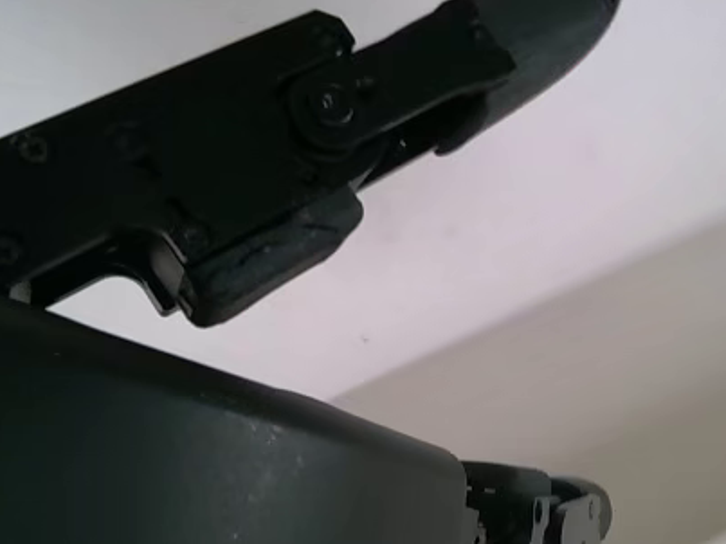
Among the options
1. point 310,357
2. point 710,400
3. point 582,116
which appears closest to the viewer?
point 582,116

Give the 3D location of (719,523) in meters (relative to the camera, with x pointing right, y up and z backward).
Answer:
(0.394, -0.277, -0.749)

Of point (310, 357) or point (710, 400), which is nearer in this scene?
point (310, 357)

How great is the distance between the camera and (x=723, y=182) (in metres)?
0.578

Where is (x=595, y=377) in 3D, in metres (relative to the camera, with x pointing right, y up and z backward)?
(0.252, -0.114, -0.751)

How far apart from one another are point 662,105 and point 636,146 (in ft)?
0.125

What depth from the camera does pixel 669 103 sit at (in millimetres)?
455

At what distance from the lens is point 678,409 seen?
78.1 cm

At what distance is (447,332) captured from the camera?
603 mm

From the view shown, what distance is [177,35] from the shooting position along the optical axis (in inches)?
11.45

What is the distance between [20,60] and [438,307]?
359 mm

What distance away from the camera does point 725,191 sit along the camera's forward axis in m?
0.596

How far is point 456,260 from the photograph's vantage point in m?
0.513

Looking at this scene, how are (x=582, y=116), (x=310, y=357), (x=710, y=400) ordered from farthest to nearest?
(x=710, y=400), (x=310, y=357), (x=582, y=116)

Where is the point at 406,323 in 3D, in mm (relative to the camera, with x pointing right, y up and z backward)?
(35, -41, -562)

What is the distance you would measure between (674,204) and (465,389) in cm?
24.8

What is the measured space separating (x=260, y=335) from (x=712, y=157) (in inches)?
14.66

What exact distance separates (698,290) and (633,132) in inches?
12.12

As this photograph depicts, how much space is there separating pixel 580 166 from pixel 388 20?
0.213 m

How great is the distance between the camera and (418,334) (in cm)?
58.6

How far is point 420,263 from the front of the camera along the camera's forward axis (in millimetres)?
497

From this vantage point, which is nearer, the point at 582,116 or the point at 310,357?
the point at 582,116
